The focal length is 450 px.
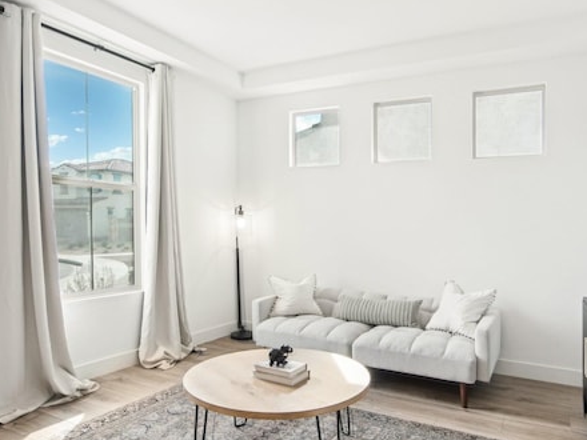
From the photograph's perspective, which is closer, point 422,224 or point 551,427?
point 551,427

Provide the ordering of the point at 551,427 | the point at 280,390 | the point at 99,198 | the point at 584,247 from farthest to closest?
the point at 99,198, the point at 584,247, the point at 551,427, the point at 280,390

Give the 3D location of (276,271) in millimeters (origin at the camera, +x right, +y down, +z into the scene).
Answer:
(-168, 558, 4975)

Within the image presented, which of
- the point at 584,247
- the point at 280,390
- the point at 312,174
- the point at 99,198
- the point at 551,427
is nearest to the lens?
the point at 280,390

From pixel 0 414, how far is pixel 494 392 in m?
3.36

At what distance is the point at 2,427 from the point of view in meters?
2.99

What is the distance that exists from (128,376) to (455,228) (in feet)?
9.94

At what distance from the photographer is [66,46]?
3.62 meters

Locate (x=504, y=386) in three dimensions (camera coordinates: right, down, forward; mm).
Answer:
(1672, 1312, 3439)

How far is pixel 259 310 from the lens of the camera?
419 cm

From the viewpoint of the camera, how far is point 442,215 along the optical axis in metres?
3.99

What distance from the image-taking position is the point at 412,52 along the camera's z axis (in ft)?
12.6

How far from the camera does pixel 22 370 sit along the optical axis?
10.6ft

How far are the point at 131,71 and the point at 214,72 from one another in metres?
0.76

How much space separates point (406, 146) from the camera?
4259 millimetres

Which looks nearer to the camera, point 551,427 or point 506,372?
point 551,427

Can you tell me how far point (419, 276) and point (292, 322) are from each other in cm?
123

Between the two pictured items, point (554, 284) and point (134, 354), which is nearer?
point (554, 284)

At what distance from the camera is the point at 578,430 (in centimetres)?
266

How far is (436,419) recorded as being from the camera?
9.46ft

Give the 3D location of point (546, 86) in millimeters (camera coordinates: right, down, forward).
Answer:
(2106, -1118, 3576)

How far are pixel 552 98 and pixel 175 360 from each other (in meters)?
3.97

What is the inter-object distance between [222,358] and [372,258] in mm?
2005
